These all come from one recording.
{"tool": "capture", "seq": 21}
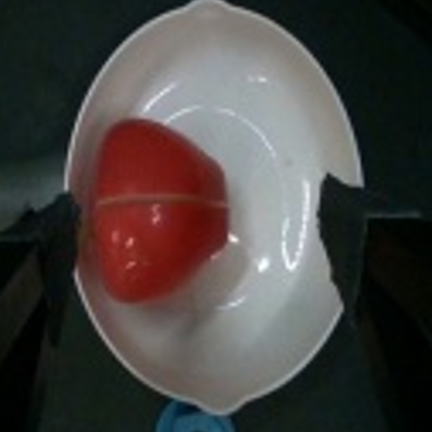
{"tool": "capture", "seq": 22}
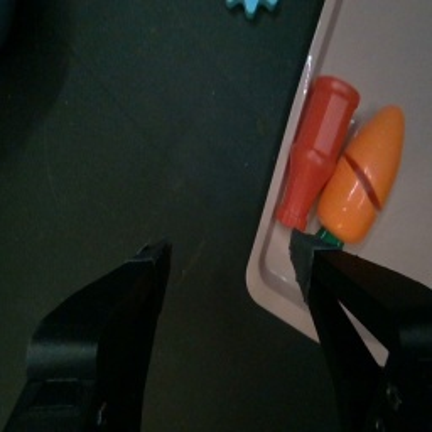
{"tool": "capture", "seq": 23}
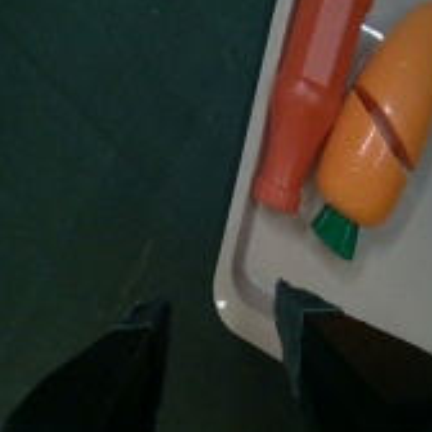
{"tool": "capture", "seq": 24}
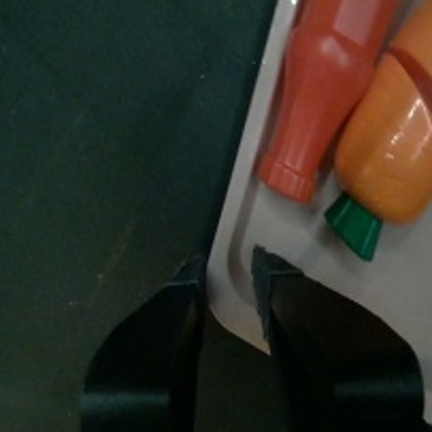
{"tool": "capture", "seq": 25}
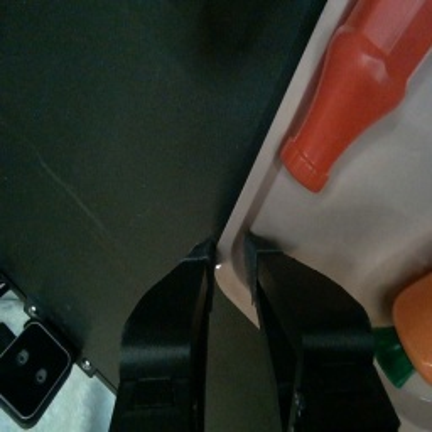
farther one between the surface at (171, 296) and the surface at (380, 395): the surface at (171, 296)
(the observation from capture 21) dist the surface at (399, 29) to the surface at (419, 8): 2 cm
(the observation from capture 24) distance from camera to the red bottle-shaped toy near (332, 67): 11 cm
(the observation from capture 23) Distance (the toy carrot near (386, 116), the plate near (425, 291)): 7 cm
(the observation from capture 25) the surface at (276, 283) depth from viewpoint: 9 cm
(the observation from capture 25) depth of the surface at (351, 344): 7 cm
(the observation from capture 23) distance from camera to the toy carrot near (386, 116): 16 cm
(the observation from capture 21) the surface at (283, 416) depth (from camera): 39 cm
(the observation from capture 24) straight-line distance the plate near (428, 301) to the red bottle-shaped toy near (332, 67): 9 cm
